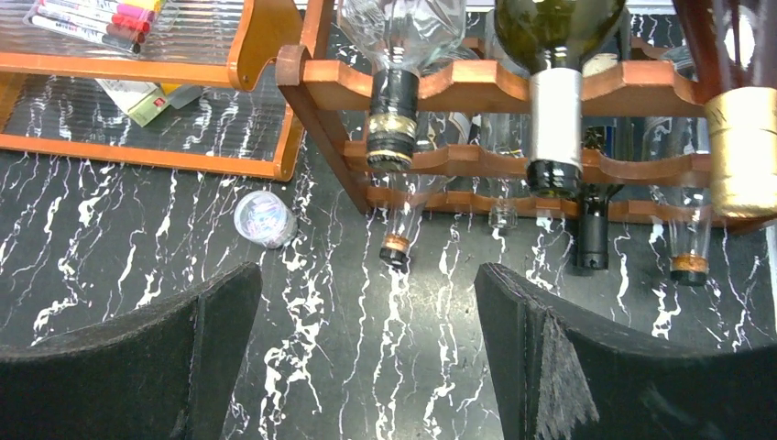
> Taking min over x of the image's centre point and the black cap at column 552, row 176, which would be picked, the object or the centre?
The centre
> If every pixel's y were replaced by height minus y, which side would the black cap at column 552, row 176 land on, left or right?
Right
